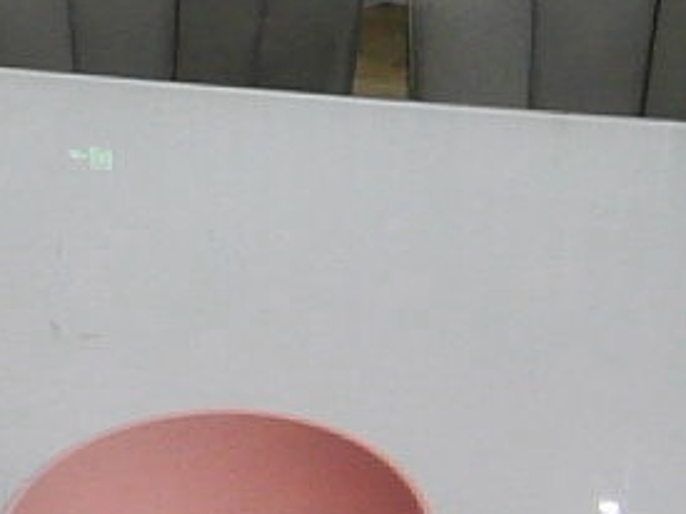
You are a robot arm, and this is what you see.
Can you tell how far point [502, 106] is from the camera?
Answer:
That's 1279 mm.
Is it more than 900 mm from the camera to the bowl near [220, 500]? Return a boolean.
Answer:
false
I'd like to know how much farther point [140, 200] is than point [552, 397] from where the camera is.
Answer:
About 191 mm further away.
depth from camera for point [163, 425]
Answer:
It's 418 mm away.
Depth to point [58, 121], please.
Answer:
About 871 mm.
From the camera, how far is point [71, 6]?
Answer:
About 1415 mm from the camera.
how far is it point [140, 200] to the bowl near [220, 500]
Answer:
roughly 357 mm
